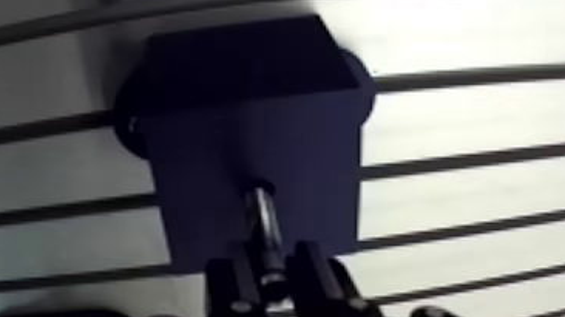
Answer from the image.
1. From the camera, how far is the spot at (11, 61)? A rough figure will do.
About 24 centimetres.
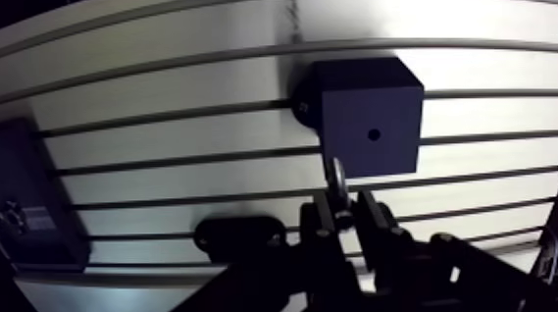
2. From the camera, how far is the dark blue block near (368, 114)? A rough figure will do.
About 26 centimetres.
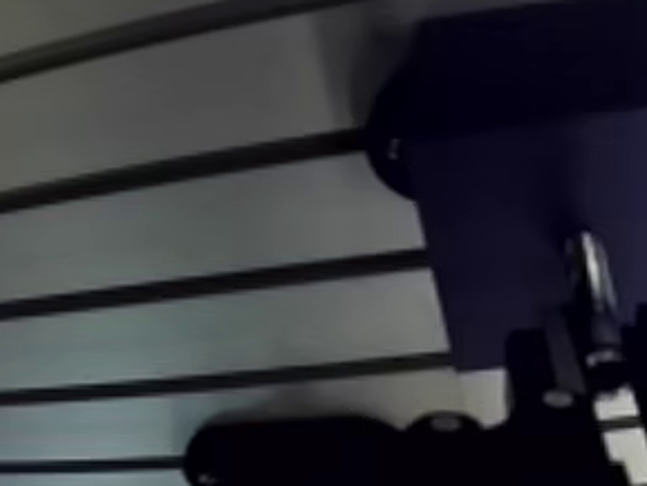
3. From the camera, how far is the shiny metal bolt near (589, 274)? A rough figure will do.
About 19 centimetres.
